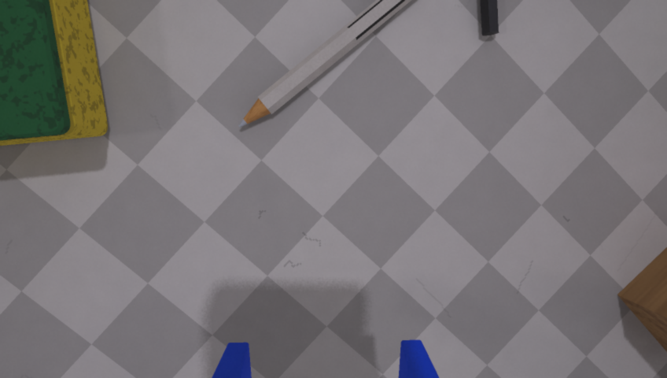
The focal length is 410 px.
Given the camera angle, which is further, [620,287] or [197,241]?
[620,287]

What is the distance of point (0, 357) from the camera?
0.554ft

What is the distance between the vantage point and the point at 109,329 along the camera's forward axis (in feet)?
0.565

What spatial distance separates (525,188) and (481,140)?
30 mm

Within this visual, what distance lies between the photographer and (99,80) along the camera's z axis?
0.158 meters

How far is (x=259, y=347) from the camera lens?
179 millimetres

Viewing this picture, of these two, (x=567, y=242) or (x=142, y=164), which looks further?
(x=567, y=242)

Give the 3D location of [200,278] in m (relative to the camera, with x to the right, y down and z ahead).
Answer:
(-0.056, 0.037, 0.174)

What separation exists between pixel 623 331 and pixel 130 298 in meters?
0.224

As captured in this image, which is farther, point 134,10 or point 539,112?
point 539,112

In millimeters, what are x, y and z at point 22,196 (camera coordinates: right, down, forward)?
(-122, 3, 163)

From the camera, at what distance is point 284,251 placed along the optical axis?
17.6 cm

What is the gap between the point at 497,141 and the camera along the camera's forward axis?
0.591ft

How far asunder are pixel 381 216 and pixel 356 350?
2.40 inches

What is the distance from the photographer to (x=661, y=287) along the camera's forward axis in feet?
0.591

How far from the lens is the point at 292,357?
0.181 metres

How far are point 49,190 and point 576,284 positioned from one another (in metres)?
0.231
